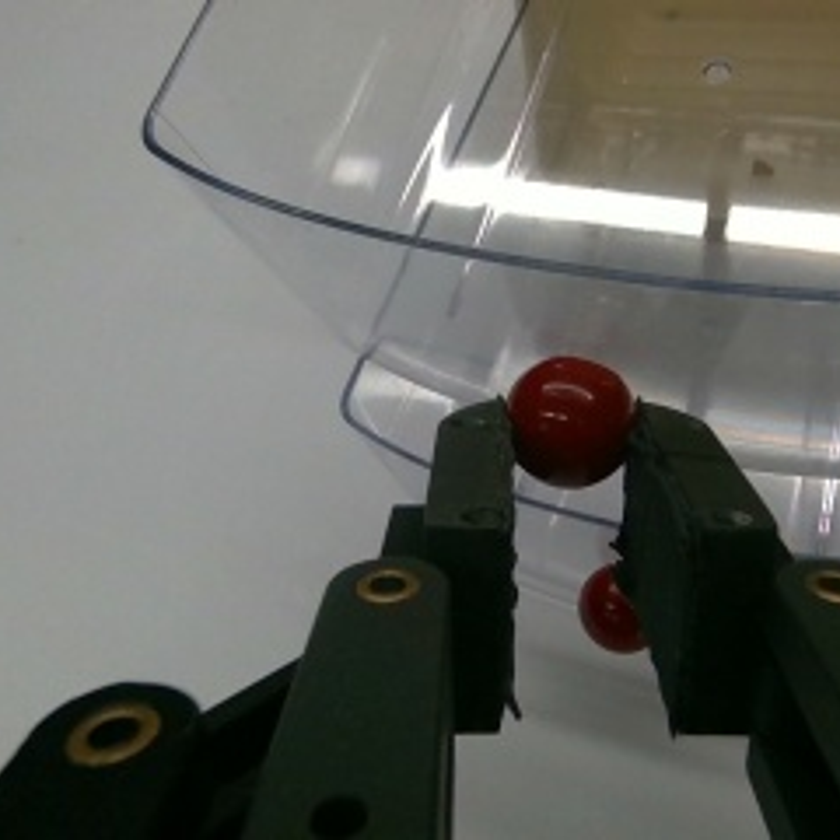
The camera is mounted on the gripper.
In this image, the depth of the small red ball seen at (572, 404) is roughly 10.7 centimetres.
For the small red ball seen at (572, 404), the width is 1.7 centimetres.
